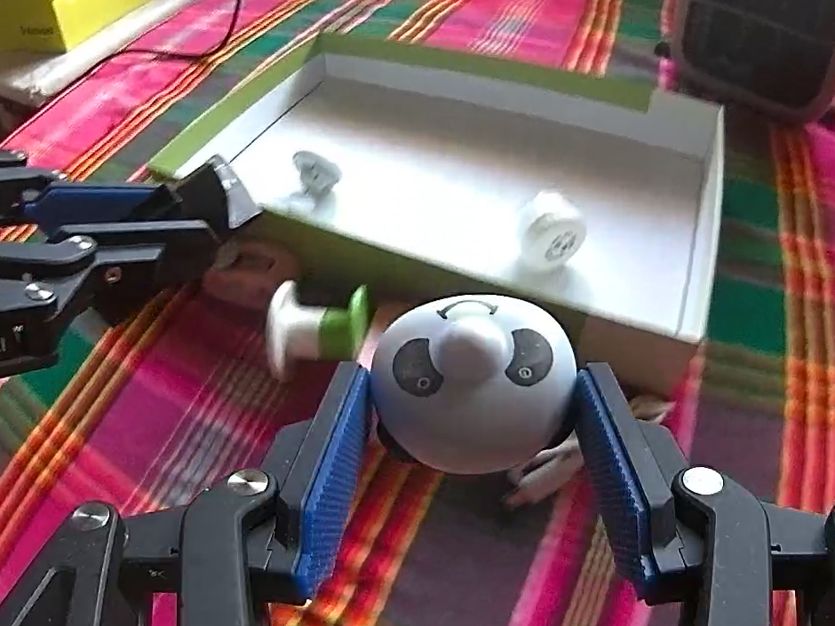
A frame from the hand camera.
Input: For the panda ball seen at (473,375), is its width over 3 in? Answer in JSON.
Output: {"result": false}
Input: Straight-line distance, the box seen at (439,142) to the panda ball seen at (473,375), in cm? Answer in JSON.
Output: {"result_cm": 19.3}
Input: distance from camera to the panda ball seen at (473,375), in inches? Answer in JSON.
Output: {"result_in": 4.2}
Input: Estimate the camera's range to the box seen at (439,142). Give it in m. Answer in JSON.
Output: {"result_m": 0.284}
